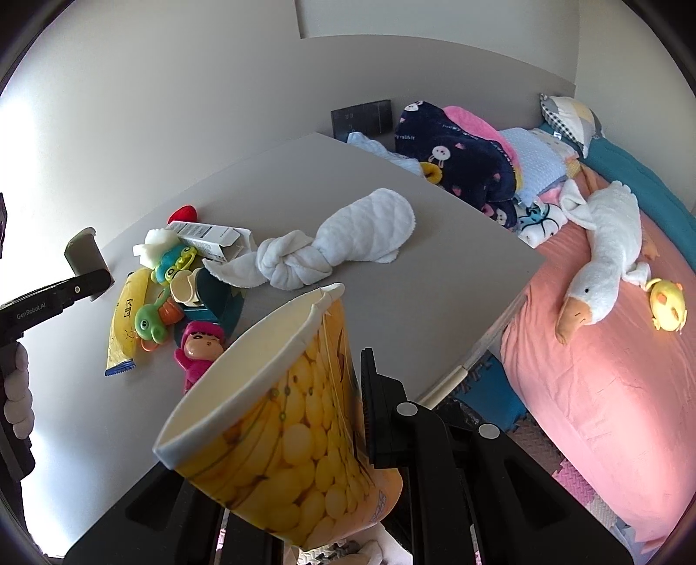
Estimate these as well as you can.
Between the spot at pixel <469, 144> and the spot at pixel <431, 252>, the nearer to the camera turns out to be the spot at pixel <431, 252>.
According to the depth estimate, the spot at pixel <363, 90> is 18.8 inches from the camera.
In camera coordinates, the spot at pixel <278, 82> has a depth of 14.7 inches.
